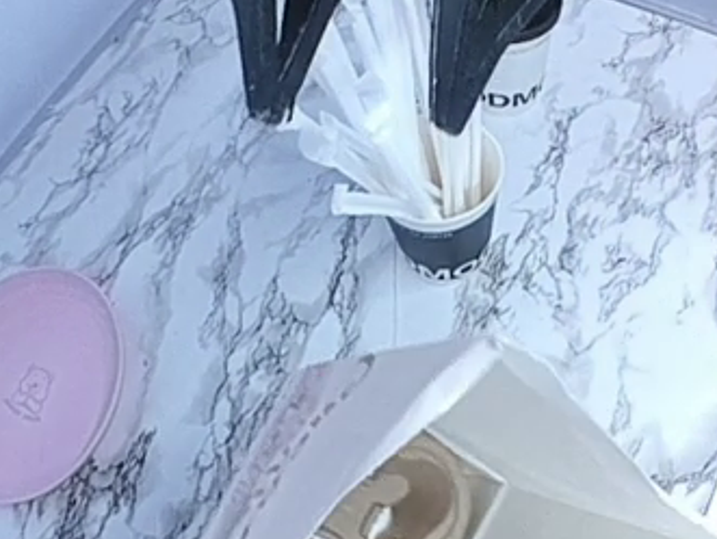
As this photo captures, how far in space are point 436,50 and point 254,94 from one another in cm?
6.4

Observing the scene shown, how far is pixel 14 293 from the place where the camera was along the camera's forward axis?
0.60m

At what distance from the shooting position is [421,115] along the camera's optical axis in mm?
452

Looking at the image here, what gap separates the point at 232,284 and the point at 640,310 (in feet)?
1.03

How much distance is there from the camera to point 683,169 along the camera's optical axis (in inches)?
21.88

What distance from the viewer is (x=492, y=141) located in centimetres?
46.5

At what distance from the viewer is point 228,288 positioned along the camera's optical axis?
22.69 inches

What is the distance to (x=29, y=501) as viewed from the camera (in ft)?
1.71

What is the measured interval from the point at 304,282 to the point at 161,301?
121mm

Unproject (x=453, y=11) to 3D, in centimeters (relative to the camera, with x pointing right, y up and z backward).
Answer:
(2.3, 6.7, -18.1)

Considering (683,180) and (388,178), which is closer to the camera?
(388,178)

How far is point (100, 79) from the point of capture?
0.73m

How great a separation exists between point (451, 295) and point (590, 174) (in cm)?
15.6

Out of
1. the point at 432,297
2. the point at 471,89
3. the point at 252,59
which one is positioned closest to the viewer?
the point at 471,89

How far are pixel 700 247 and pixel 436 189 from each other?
8.84 inches

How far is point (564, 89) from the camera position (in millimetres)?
616

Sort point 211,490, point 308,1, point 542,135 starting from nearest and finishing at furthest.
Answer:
point 308,1 < point 211,490 < point 542,135

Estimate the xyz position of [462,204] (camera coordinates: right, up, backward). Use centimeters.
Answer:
(6.7, 4.2, -47.0)

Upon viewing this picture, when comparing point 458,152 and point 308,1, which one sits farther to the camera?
point 458,152

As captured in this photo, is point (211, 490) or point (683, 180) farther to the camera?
point (683, 180)

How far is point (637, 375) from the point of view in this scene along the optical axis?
48.2cm

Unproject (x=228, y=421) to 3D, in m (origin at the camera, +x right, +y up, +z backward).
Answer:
(-0.096, -0.109, -0.523)

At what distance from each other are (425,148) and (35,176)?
0.43m
